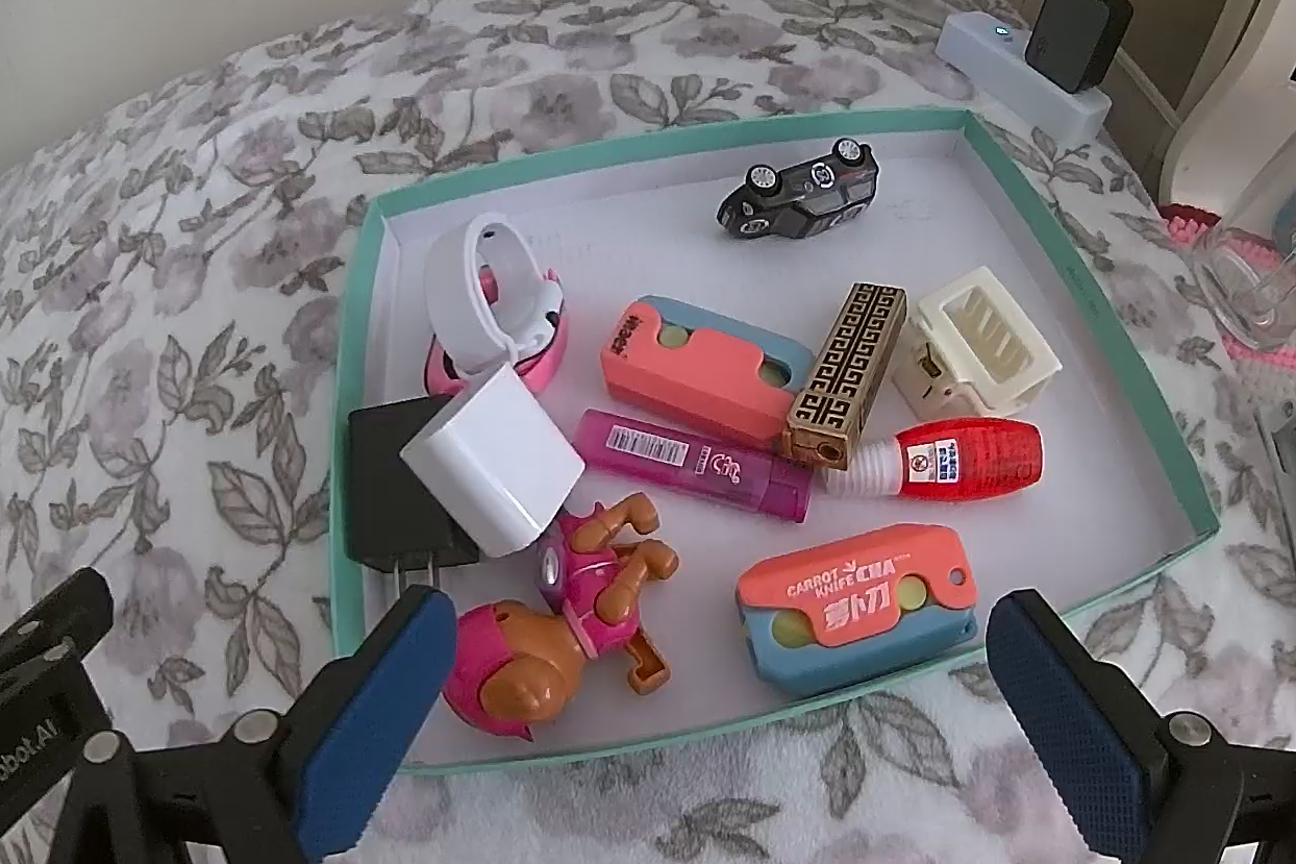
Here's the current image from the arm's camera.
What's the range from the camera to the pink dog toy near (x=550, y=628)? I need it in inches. 6.4 in
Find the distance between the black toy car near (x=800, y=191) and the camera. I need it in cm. 24.6 cm
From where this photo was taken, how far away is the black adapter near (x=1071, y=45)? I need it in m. 0.284 m
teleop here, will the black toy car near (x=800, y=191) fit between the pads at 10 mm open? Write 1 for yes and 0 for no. 0
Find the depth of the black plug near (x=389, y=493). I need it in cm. 18.2 cm
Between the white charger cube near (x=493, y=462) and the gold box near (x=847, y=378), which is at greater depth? the gold box
